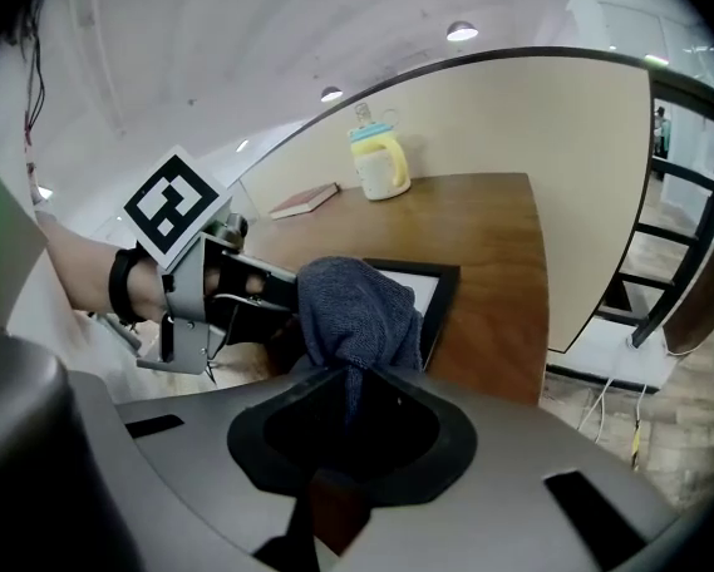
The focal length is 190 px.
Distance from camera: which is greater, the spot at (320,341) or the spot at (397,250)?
The spot at (397,250).
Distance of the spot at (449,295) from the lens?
Somewhere near 5.9 inches.
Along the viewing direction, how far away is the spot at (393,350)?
Looks like 4.4 inches.
